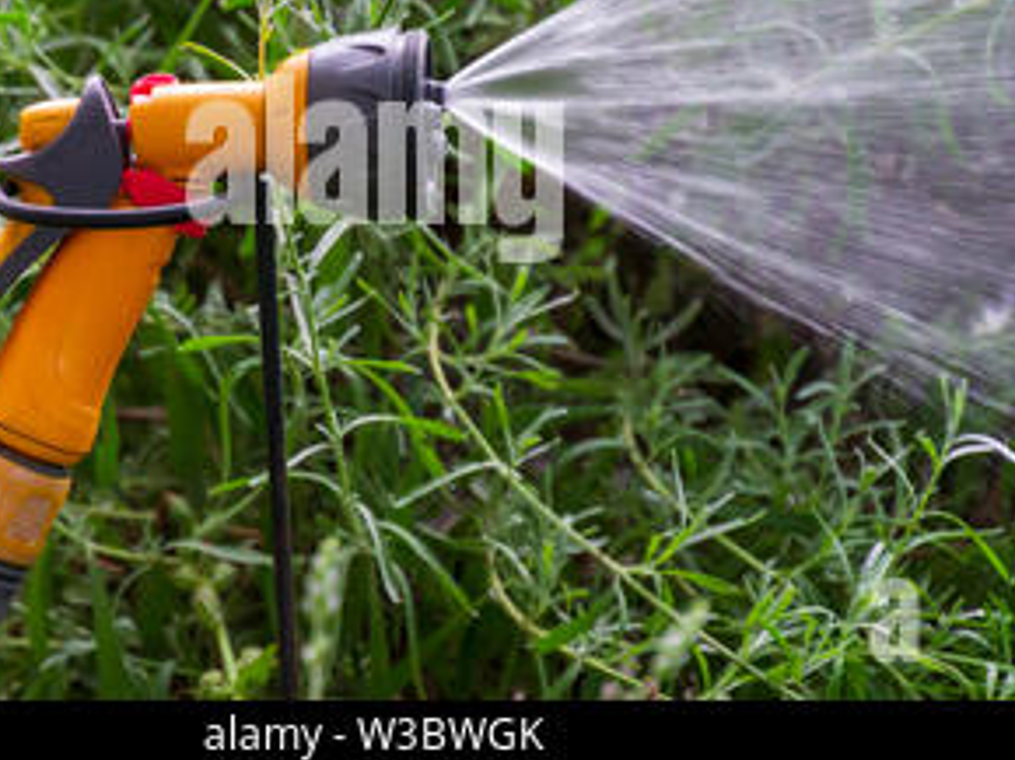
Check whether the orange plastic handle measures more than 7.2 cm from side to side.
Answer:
No
